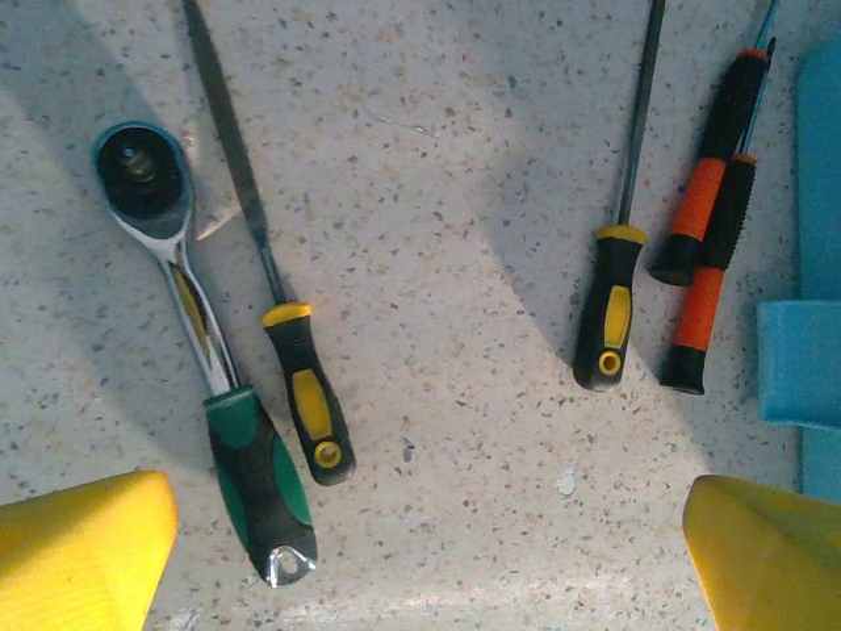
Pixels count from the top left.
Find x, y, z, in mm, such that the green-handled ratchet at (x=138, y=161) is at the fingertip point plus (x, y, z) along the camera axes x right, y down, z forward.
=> [-85, -80, 58]
